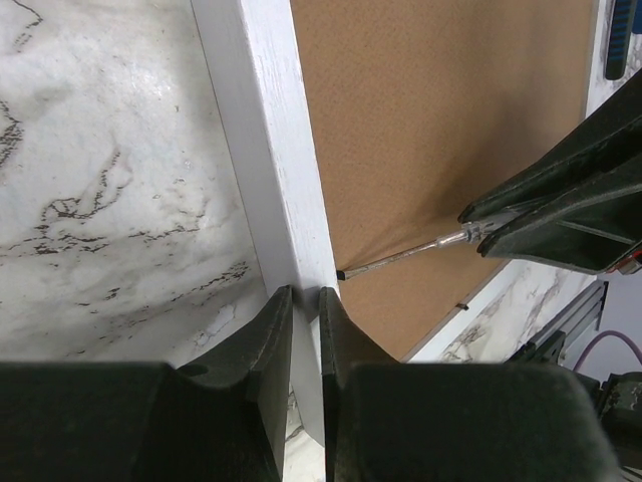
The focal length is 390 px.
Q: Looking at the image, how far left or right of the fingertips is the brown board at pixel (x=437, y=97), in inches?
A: right 2.5 in
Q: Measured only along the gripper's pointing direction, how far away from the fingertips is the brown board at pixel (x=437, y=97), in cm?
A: 10.2 cm
